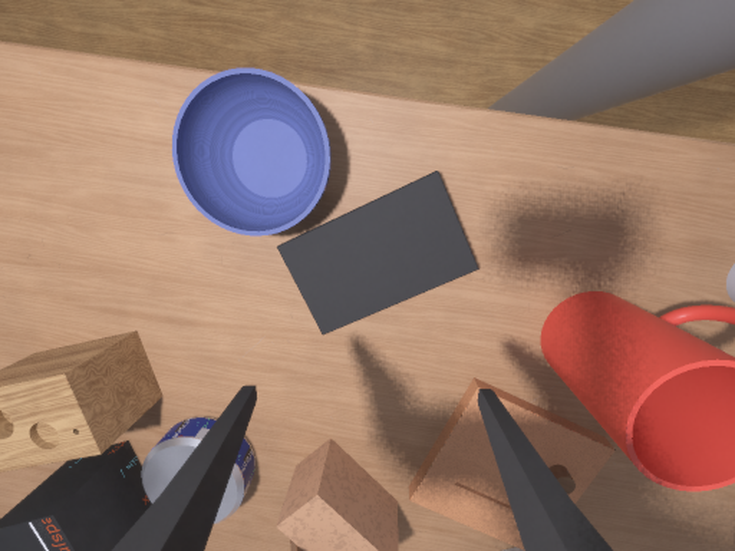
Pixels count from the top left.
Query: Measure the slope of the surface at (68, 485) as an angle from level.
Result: ~90°
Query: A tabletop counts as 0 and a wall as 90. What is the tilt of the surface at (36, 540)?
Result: ~0°
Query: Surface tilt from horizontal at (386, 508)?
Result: ~90°
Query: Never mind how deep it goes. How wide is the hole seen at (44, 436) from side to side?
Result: ~21 millimeters
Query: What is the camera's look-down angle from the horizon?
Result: ~76°
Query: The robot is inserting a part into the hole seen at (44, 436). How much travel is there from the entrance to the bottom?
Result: ~5 millimeters
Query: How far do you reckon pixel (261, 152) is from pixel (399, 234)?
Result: ~113 millimeters
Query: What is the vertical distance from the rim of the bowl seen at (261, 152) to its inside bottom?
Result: ~39 millimeters
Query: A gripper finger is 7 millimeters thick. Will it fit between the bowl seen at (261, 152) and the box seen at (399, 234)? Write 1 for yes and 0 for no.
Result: 1
